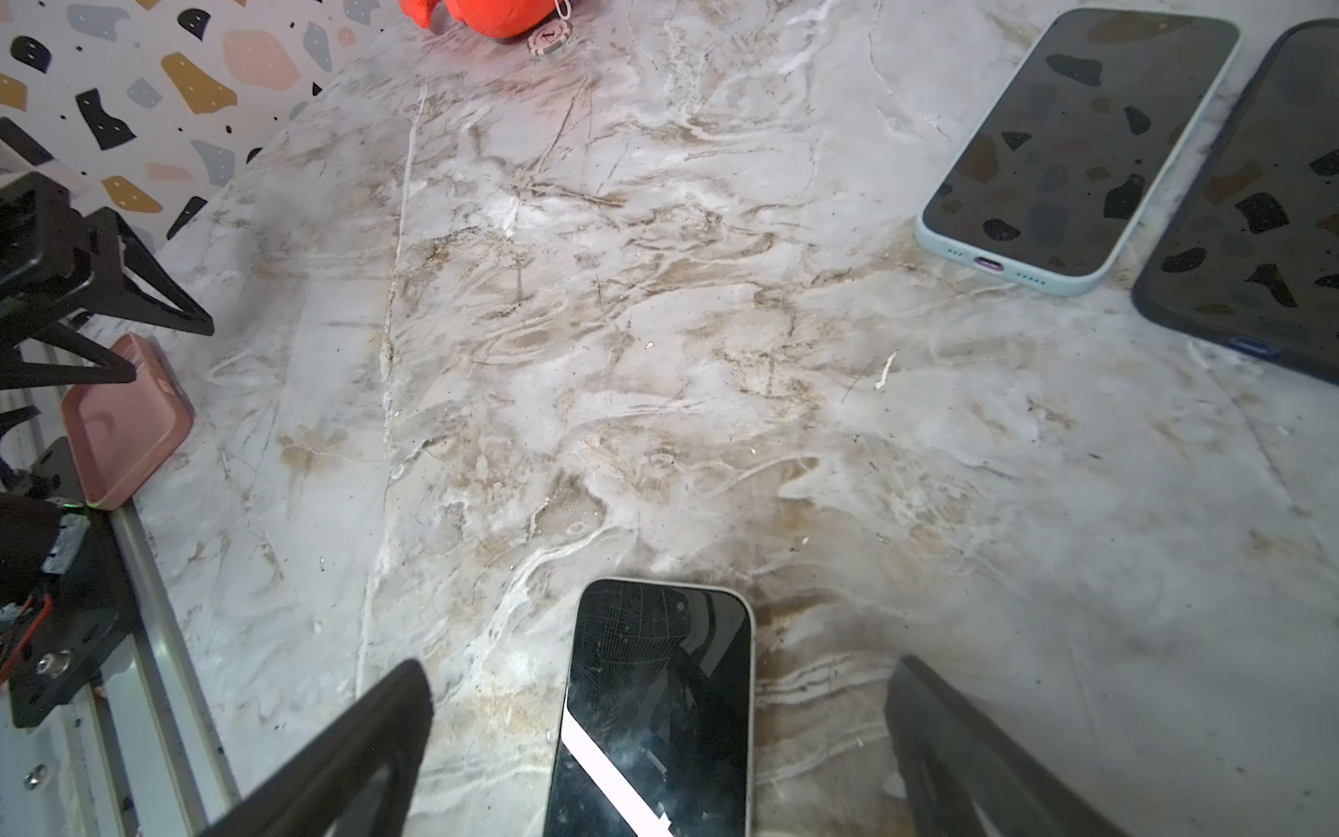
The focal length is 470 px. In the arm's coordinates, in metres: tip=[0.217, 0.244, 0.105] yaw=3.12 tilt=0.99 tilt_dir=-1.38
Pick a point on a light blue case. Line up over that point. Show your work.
Light blue case: at (1072, 145)
Going straight down, the gripper lands at: (727, 682)
Offset right in the picture: about 0.168 m
Offset up in the picture: about 0.192 m
Picture right, in the arm's axes = (cos(yaw), sin(yaw)) = (cos(3.12), sin(3.12)) = (-1.000, 0.022)
Picture up, in the arm's axes = (-sin(yaw), cos(yaw)) = (-0.022, -1.000)
Move = offset right * picture right + offset up * picture up = 0.168 * (-1.000, 0.022) + 0.192 * (-0.022, -1.000) = (-0.172, -0.188) m
New position = tip + move = (0.217, 0.244) + (-0.172, -0.188) = (0.045, 0.056) m
Distance to move = sqrt((-0.172)^2 + (-0.188)^2) = 0.255 m
Lined up before moving (within 0.02 m)? 0.255 >= 0.02, so no
